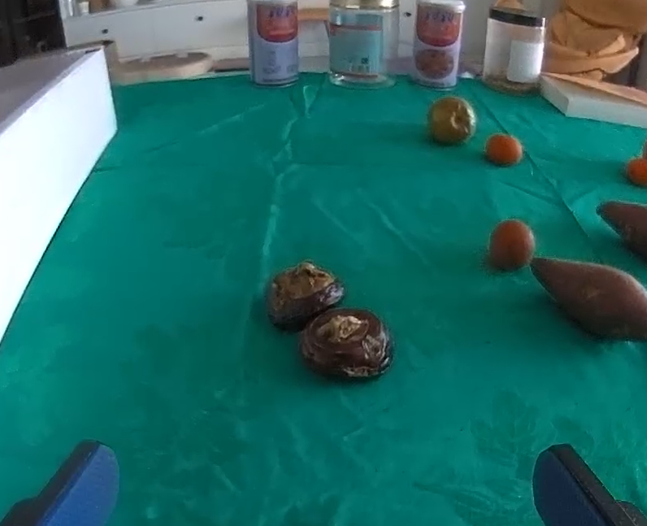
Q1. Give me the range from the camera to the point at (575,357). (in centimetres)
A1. 24.8 centimetres

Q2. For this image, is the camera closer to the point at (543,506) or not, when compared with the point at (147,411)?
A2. Yes

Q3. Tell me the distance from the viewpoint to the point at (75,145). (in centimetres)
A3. 39.2 centimetres

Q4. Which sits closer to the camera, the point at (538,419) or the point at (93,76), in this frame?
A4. The point at (538,419)

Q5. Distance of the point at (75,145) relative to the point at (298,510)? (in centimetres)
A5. 35.6 centimetres

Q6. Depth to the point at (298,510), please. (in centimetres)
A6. 18.3 centimetres

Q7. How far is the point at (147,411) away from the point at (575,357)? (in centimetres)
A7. 22.6 centimetres

